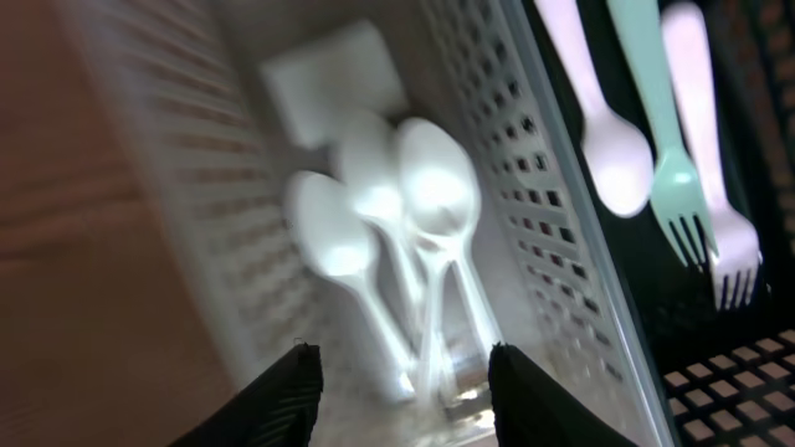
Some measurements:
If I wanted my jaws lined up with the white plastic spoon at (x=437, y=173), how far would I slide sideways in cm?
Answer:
right by 1.8 cm
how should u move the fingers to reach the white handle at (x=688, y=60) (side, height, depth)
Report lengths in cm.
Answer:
right by 14.0 cm, up by 5.8 cm, forward by 13.9 cm
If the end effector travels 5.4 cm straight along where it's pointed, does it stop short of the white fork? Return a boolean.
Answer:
true
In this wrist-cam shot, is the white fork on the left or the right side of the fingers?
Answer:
right
